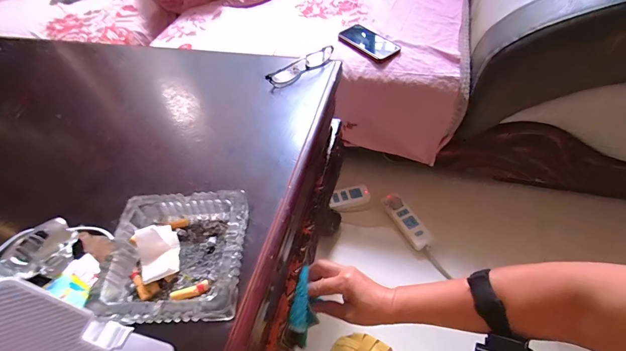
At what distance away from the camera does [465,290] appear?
1.228 feet

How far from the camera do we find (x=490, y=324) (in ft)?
1.19

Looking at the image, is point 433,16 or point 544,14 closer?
point 544,14

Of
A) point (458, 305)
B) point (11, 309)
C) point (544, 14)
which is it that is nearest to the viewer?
point (11, 309)

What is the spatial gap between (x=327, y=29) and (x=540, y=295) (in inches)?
32.02

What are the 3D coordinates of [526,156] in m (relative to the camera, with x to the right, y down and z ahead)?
(0.583, -0.051, 0.884)

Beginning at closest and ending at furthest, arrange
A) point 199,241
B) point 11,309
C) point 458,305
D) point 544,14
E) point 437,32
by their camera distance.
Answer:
point 11,309, point 199,241, point 458,305, point 544,14, point 437,32

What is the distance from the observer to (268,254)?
1.052 feet

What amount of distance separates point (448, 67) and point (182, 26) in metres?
0.83

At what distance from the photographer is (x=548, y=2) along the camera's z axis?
691 mm

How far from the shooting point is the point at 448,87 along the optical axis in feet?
2.52

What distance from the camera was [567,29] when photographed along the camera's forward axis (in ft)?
2.07

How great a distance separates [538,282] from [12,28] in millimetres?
1610

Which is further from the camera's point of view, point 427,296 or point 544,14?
point 544,14

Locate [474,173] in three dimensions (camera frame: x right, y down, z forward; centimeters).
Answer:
(48.1, -0.7, 96.9)

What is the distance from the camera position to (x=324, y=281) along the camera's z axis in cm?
42.3

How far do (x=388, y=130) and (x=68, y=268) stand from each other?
75.8cm

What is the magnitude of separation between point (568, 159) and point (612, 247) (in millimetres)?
393

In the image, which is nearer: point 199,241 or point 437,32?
point 199,241

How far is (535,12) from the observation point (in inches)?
27.25

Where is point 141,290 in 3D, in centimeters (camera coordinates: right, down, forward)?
(-15.2, 10.2, 28.8)

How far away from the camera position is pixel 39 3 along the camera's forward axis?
3.995 ft

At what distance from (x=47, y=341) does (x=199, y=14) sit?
1130 mm
